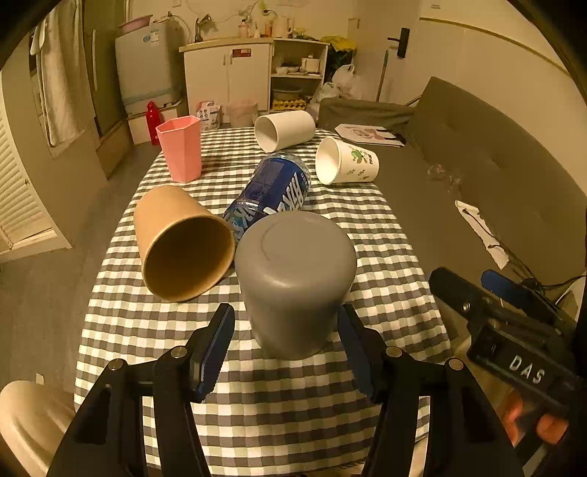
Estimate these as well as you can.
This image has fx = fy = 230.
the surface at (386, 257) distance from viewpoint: 0.25m
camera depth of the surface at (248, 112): 1.47m
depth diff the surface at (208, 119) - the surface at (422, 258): 1.05m
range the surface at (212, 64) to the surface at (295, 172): 1.85m
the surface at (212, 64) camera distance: 1.28m
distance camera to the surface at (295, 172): 0.23m
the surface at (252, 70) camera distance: 1.39m
